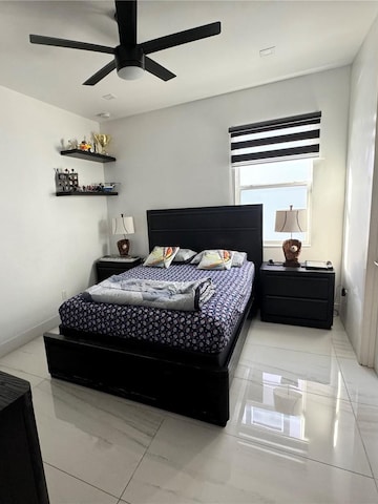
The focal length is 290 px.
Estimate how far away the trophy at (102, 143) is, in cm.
398.2
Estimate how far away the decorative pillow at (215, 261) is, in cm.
322.7
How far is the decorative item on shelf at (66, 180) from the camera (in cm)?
349.4
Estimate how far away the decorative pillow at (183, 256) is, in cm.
356.4
